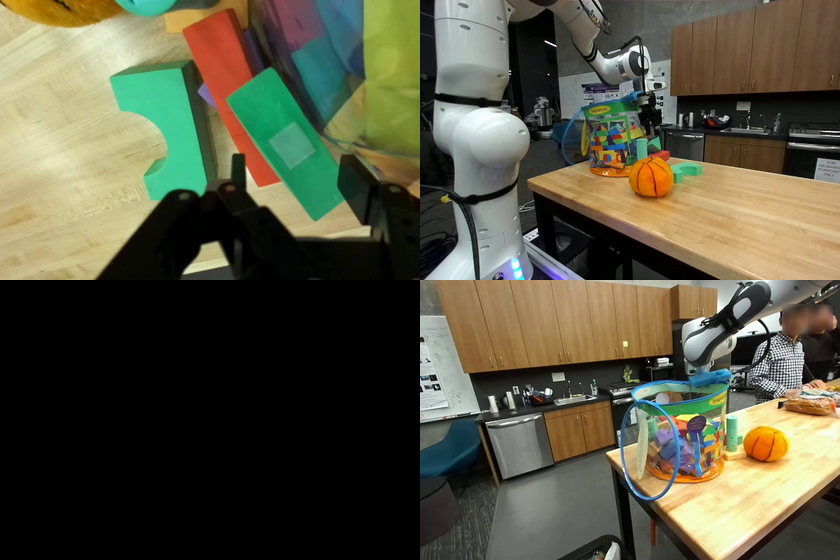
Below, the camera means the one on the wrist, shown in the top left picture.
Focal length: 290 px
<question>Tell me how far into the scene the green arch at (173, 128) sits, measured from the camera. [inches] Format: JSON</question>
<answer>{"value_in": 11.6}</answer>
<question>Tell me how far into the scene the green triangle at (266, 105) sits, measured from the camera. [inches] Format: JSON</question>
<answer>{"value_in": 7.0}</answer>
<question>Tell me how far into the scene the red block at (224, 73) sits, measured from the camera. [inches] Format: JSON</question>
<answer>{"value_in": 8.6}</answer>
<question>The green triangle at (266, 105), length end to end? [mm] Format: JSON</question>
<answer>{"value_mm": 101}</answer>
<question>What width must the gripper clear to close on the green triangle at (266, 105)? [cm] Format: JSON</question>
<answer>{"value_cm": 3.6}</answer>
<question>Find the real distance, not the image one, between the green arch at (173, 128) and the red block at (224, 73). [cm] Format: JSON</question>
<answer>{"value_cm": 10.2}</answer>
